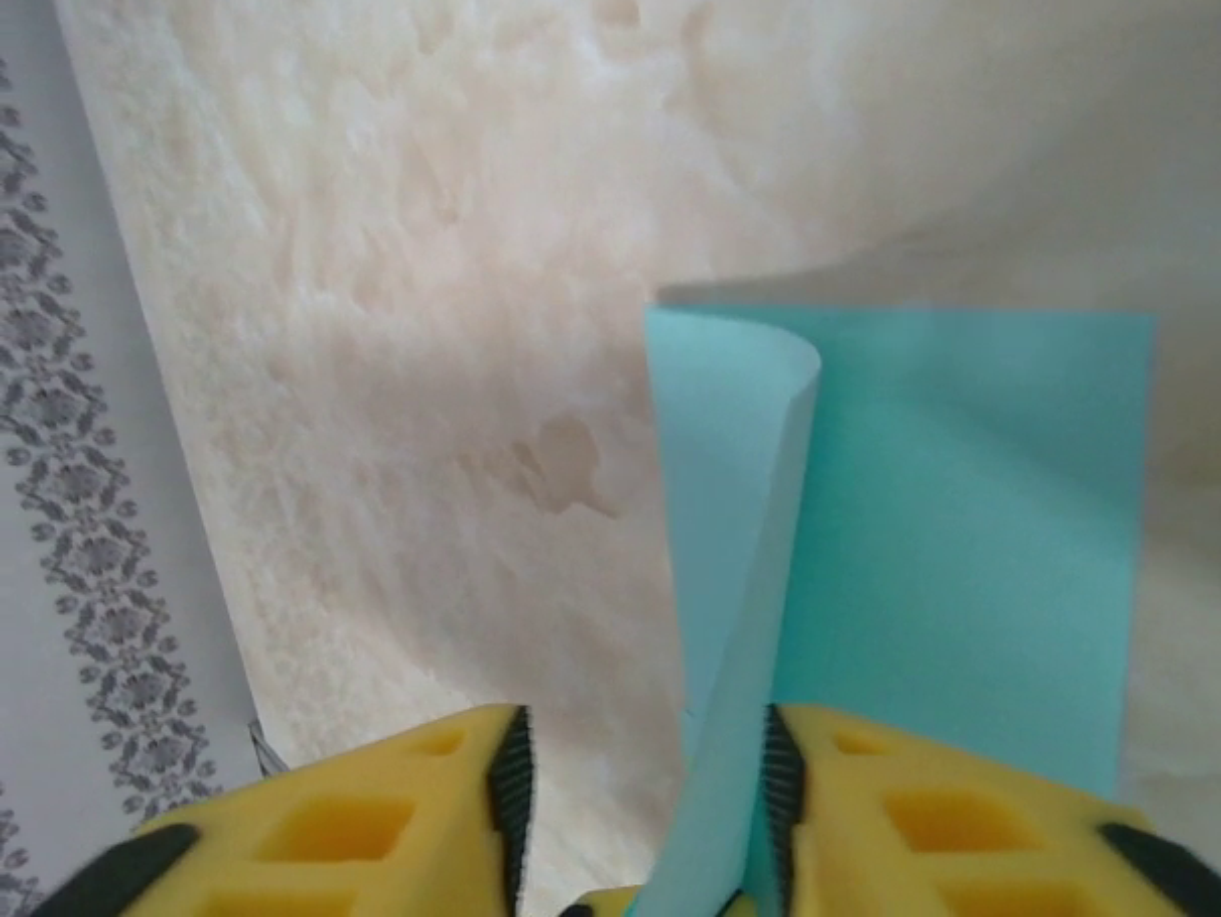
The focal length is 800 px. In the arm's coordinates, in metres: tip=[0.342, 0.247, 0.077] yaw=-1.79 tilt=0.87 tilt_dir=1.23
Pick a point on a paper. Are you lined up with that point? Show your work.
Paper: pixel (964, 508)
Going straight down, the gripper lands at: (941, 563)
Offset right in the picture ≈ 0.002 m
Offset up in the picture ≈ 0.011 m
Picture right, in the arm's axes = (cos(yaw), sin(yaw)) = (cos(-1.79), sin(-1.79)) = (-0.217, -0.976)
Picture up, in the arm's axes = (-sin(yaw), cos(yaw)) = (0.976, -0.217)
Move = offset right × picture right + offset up × picture up = 0.002 × (-0.217, -0.976) + 0.011 × (0.976, -0.217) = (0.010, -0.004) m
New position = tip + move = (0.342, 0.247) + (0.010, -0.004) = (0.352, 0.243) m
Length of the move = √(0.010² + (-0.004)²) = 0.011 m
Lined up (within 0.02 m)? 0.011 < 0.02, so yes
